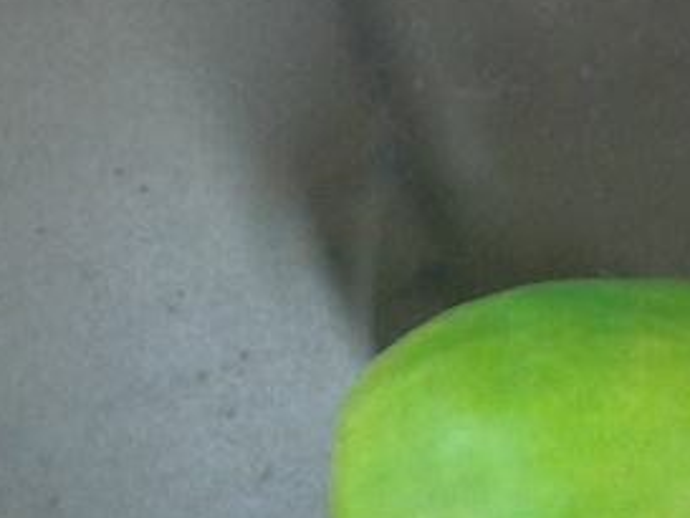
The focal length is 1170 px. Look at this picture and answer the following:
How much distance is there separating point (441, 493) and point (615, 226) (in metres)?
0.064

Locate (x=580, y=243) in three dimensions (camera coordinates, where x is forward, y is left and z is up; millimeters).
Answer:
(177, -36, 2)

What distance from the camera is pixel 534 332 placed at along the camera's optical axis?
0.134 metres

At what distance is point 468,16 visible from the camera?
0.167 metres

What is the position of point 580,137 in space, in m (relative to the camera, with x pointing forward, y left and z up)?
(0.171, -0.035, 0.018)

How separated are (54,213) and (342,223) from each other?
4.3 centimetres

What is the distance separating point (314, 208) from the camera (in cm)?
17.9

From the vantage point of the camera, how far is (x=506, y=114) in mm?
171

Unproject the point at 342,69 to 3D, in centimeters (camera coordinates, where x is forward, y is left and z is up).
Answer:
(17.2, 0.0, 2.8)

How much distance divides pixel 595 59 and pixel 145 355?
83 mm

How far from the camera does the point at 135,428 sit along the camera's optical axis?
7.65 inches

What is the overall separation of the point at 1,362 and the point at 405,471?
3.33 inches

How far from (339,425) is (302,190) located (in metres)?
0.041

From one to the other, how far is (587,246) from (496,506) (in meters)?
0.063

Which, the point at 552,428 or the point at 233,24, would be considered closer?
the point at 552,428

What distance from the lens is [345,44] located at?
0.559ft

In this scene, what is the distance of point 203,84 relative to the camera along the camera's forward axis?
0.175 metres

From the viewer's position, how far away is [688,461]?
0.398ft

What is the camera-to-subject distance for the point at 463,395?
13.1cm

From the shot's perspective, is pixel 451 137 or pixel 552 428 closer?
pixel 552 428
